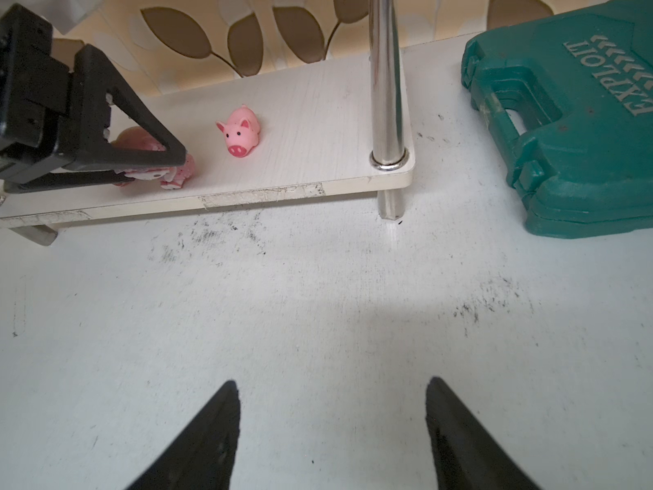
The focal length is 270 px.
(1) Please tell me the depth of pixel (168, 288) as seen from the camera. Tell me briefly.
Solution: The camera is 11.7 inches from pixel (168, 288).
(2) distance camera pixel (255, 289)
Tell me briefly.
Solution: 10.7 inches from the camera.
(3) In this picture, how far from the camera is pixel (477, 61)? Tell me briefly.
Solution: Close to 11.6 inches.
(4) Depth reading at pixel (112, 433)? Tell me briefly.
Solution: Maybe 9.0 inches.
(5) Not the pixel distance, the real one: how far is pixel (255, 289) from pixel (147, 66)? Tell me briefly.
Solution: It comes to 20.0 inches.
(6) Seen from the camera, which is farther off, pixel (147, 66) or pixel (650, 370)? Tell me briefly.
Solution: Pixel (147, 66) sits farther back.
(7) How far from the camera would you say pixel (500, 339) is? Tell me briefly.
Solution: It's about 7.8 inches away.
(8) What's the distance between pixel (650, 370) and pixel (168, 288)? Tell me briefly.
Solution: Estimated: 15.5 inches.
